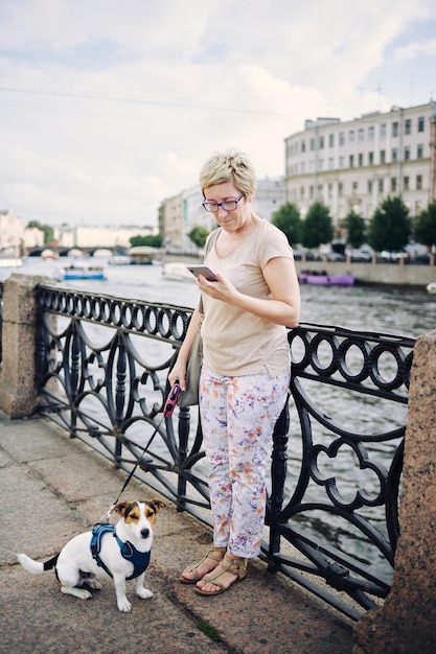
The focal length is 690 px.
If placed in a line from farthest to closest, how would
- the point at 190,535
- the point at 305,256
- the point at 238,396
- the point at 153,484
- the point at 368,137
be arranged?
1. the point at 368,137
2. the point at 305,256
3. the point at 153,484
4. the point at 190,535
5. the point at 238,396

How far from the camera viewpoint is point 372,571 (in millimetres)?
2568

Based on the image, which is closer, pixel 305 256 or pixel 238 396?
pixel 238 396

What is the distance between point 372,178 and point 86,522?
78.3 meters

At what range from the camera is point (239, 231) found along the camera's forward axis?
267 cm

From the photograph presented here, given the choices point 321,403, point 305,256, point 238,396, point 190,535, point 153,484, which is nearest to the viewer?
point 238,396

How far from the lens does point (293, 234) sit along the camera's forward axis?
7194cm

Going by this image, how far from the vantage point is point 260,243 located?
2.54 m

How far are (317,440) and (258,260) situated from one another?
754cm

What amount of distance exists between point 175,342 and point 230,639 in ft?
5.21

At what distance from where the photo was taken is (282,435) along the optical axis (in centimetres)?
305

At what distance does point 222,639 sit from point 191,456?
4.06ft

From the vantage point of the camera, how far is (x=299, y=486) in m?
2.96

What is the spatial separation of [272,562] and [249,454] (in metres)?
0.61

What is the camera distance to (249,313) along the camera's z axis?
2.62 metres

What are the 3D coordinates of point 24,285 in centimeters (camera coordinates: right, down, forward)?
(-153, -33, 549)

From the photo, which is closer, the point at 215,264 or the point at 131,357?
the point at 215,264

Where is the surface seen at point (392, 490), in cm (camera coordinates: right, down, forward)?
(63, 59, 250)

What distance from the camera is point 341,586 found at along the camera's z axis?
105 inches

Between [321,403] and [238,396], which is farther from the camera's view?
[321,403]

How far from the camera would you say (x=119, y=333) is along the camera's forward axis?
168 inches

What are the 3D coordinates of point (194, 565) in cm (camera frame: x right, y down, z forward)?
(-10, 101, 295)

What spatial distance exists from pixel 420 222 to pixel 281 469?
51.8m
